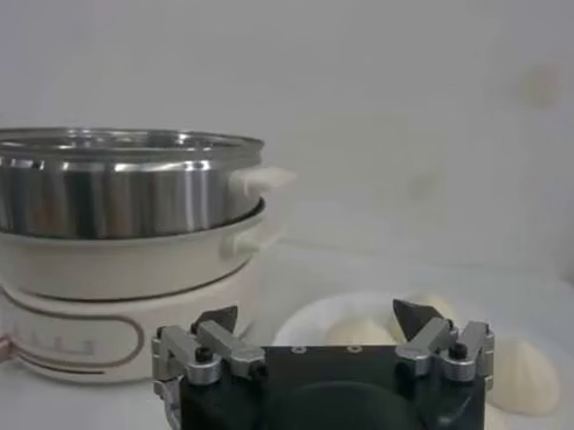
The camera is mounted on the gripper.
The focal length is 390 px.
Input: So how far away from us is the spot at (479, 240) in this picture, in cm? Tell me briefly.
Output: Approximately 67.1 centimetres.
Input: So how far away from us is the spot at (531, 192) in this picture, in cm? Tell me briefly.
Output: Approximately 63.4 centimetres.
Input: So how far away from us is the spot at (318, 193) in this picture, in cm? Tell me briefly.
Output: Approximately 72.5 centimetres.
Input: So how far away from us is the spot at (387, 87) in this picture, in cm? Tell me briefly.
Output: Approximately 65.6 centimetres.
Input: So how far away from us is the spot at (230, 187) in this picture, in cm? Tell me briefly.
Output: Approximately 36.3 centimetres.
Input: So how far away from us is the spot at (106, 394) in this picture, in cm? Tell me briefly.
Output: Approximately 36.2 centimetres.
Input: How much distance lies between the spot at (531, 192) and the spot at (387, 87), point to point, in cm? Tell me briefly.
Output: Roughly 30.0 centimetres in a straight line.
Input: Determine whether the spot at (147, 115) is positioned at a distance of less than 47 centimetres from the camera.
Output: no
